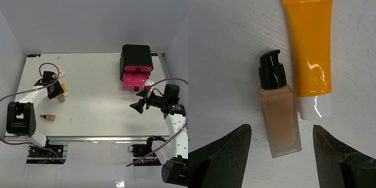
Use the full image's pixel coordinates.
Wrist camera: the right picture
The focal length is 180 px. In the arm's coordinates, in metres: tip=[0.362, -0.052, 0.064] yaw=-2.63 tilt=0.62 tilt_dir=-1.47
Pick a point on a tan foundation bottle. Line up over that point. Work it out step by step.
Tan foundation bottle: pixel (279, 120)
Where the gripper would land: (277, 121)
Gap right in the image ≈ 0.002 m
Gap up in the image ≈ 0.001 m
Image right, in the arm's axes = (cos(yaw), sin(yaw)) = (cos(-2.63), sin(-2.63)) = (-0.872, -0.490)
Image up, in the arm's axes = (-sin(yaw), cos(yaw)) = (0.490, -0.872)
Move = gap right · image right + gap up · image up = 0.002 · (-0.872, -0.490) + 0.001 · (0.490, -0.872) = (-0.001, -0.002) m
New position = tip + move = (0.362, -0.052) + (-0.001, -0.002) = (0.361, -0.054) m
Distance to move = √((-0.001)² + (-0.002)²) = 0.002 m
Already lined up (within 0.02 m)? 0.002 < 0.02, so yes
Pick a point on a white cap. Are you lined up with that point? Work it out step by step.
White cap: pixel (314, 107)
Where the gripper would land: (277, 121)
Gap right in the image ≈ 0.042 m
Gap up in the image ≈ 0.007 m
Image right, in the arm's axes = (cos(yaw), sin(yaw)) = (cos(-2.63), sin(-2.63)) = (-0.872, -0.490)
Image up, in the arm's axes = (-sin(yaw), cos(yaw)) = (0.490, -0.872)
Move = gap right · image right + gap up · image up = 0.042 · (-0.872, -0.490) + 0.007 · (0.490, -0.872) = (-0.033, -0.027) m
New position = tip + move = (0.362, -0.052) + (-0.033, -0.027) = (0.329, -0.079) m
Distance to move = √((-0.033)² + (-0.027)²) = 0.043 m
Lined up (within 0.02 m)? 0.043 ≥ 0.02, so no
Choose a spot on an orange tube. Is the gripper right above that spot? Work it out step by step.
Orange tube: pixel (310, 48)
Where the gripper would land: (277, 121)
Gap right in the image ≈ 0.036 m
Gap up in the image ≈ 0.064 m
Image right, in the arm's axes = (cos(yaw), sin(yaw)) = (cos(-2.63), sin(-2.63)) = (-0.872, -0.490)
Image up, in the arm's axes = (-sin(yaw), cos(yaw)) = (0.490, -0.872)
Move = gap right · image right + gap up · image up = 0.036 · (-0.872, -0.490) + 0.064 · (0.490, -0.872) = (0.000, -0.073) m
New position = tip + move = (0.362, -0.052) + (0.000, -0.073) = (0.362, -0.125) m
Distance to move = √(0.000² + (-0.073)²) = 0.073 m
Lined up (within 0.02 m)? 0.073 ≥ 0.02, so no
